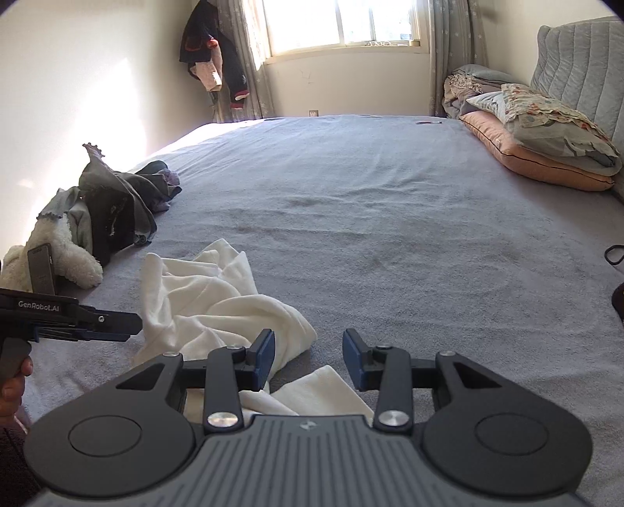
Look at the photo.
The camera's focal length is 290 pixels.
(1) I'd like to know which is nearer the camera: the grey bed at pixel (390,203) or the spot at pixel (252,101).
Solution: The closer one is the grey bed at pixel (390,203).
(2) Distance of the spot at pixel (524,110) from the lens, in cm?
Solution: It's roughly 51cm from the lens.
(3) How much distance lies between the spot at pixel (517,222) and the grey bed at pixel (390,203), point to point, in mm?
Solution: Somewhere around 259mm.
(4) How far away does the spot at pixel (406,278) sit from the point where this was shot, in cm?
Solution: Roughly 37cm.
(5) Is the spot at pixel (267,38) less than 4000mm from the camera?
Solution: yes
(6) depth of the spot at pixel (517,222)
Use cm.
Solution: It's 44cm away.
